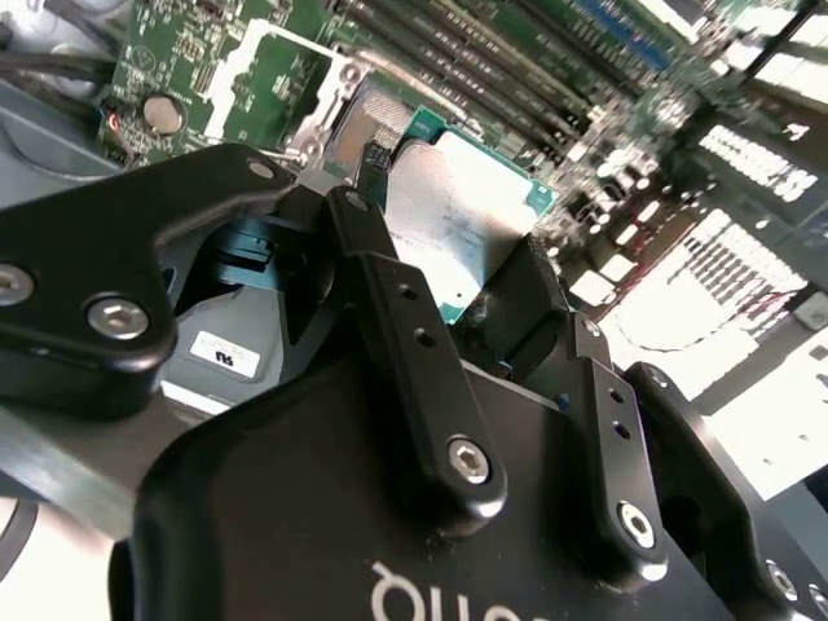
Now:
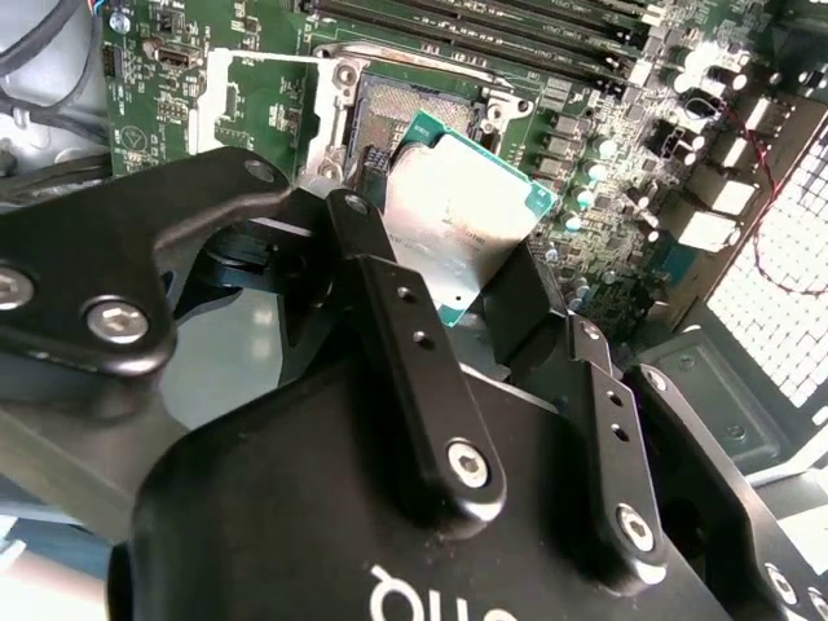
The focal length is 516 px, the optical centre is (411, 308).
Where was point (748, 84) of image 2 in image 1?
[649, 187]
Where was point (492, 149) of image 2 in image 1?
hidden
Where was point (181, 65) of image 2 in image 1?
[212, 14]
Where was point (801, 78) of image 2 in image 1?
[683, 195]
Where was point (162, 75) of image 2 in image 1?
[190, 15]
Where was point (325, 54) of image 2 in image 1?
[339, 50]
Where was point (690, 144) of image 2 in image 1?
[598, 217]
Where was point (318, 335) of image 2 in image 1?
on the gripper
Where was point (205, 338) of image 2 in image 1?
hidden
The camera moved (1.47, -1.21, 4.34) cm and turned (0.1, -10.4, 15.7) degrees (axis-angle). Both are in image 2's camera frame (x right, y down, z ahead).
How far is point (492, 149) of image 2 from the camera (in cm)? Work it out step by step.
Match in image 1: hidden, so can't triangulate
Estimated depth ≈ 25.0 cm
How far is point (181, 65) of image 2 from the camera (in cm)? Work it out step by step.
Match in image 1: (212, 14)
Lens distortion: small
With the camera's turn undone = (212, 14) rotated by (-0.1, 10.4, -15.7) degrees = (247, 82)
Parallax in x = 247 - 181 = 66 px
Pixels from centre = 247 - 411 = -164 px
Depth = (focal length × move right - pixels from centre × move ahead) / parallax = (516 × 1.47 - (-164) × 4.34) / 66 = (758.52 - (-711.76)) / 66 = 1470.28 / 66 = 22.3 cm
